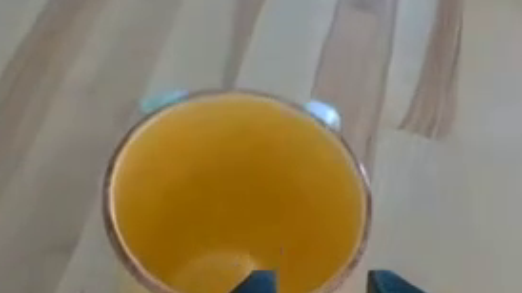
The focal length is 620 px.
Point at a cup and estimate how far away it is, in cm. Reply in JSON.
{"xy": [235, 210], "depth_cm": 26.2}
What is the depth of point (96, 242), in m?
0.294
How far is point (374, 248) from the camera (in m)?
0.314
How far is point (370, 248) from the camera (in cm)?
31.4
